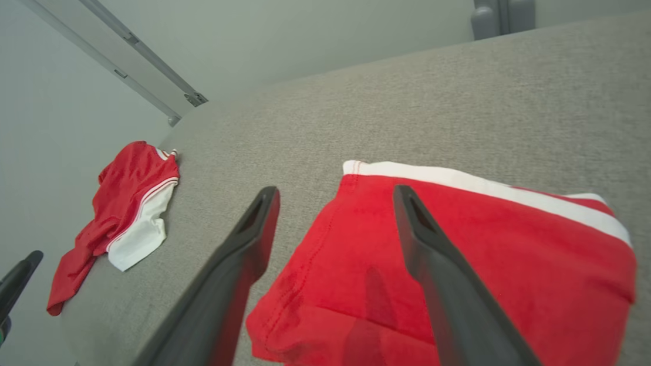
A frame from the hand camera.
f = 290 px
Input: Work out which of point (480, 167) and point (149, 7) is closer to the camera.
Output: Point (480, 167).
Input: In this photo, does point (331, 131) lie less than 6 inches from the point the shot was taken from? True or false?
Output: False.
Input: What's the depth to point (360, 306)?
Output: Roughly 7.0 inches.
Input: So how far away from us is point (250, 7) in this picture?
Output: Roughly 24.2 inches.
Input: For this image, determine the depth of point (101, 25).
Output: Roughly 30.6 inches.
